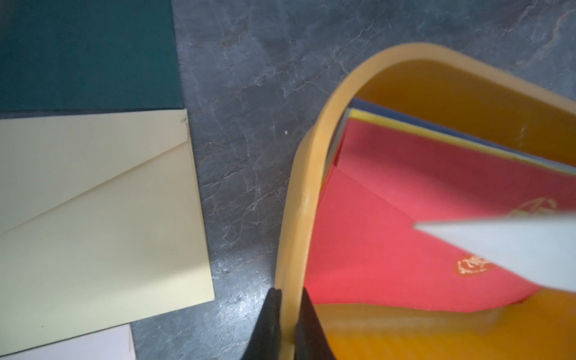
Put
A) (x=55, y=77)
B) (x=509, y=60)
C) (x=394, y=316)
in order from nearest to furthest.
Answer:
(x=55, y=77), (x=394, y=316), (x=509, y=60)

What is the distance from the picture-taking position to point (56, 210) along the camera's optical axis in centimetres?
10.4

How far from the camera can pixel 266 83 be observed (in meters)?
0.12

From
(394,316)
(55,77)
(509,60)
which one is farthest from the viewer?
(509,60)

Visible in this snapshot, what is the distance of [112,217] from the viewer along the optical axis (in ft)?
0.36

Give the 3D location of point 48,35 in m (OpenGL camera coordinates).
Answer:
(-0.115, 0.066, -0.098)

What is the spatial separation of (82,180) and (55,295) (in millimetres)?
59

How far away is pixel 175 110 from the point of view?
11.3 centimetres

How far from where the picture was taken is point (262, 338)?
2.50 inches

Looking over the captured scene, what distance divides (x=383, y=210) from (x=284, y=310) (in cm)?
6.8

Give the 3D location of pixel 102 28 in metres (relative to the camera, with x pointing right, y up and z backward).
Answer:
(-0.094, 0.073, -0.103)

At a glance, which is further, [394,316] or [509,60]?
[509,60]

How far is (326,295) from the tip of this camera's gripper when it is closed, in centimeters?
4.7

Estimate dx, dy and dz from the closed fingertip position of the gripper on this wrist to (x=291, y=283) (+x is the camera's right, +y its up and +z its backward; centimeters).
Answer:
(0.2, 1.6, 2.3)

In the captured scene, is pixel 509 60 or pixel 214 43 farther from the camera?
pixel 509 60

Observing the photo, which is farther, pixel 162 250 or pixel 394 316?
pixel 394 316

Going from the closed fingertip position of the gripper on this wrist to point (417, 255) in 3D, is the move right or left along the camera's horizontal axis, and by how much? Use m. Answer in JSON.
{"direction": "right", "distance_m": 0.081}

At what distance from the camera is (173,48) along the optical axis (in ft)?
0.36

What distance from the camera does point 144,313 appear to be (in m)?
0.12

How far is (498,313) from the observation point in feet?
0.53

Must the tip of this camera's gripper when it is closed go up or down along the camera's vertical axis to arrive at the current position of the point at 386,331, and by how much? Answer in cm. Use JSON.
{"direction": "down", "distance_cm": 4.9}

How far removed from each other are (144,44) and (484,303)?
0.29 meters

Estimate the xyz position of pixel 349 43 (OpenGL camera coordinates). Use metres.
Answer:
(0.043, 0.087, -0.137)

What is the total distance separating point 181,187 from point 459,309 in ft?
0.72

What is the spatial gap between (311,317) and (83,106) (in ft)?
0.47

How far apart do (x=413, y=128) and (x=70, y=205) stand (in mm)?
173

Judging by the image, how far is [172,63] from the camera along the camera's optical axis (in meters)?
0.11
